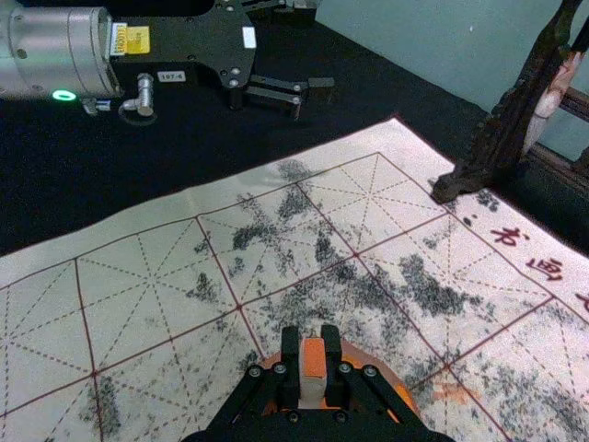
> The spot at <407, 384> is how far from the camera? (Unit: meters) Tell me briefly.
The spot at <407, 384> lies at roughly 0.217 m from the camera.
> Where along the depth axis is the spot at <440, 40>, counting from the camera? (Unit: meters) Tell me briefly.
The distance between the lens and the spot at <440, 40> is 0.443 m.
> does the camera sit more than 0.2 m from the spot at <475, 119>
yes
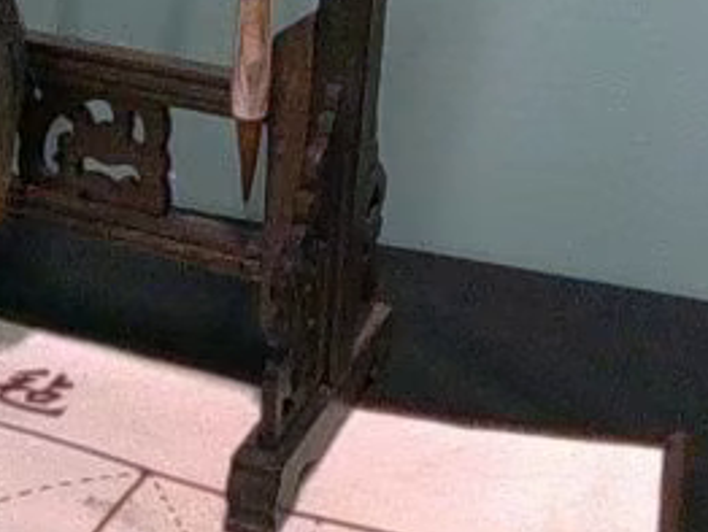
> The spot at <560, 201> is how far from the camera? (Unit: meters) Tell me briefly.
The spot at <560, 201> lies at roughly 0.407 m from the camera.
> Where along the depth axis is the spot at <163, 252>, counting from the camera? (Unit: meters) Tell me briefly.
The distance between the lens and the spot at <163, 252> is 0.306 m.
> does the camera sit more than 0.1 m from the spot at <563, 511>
yes
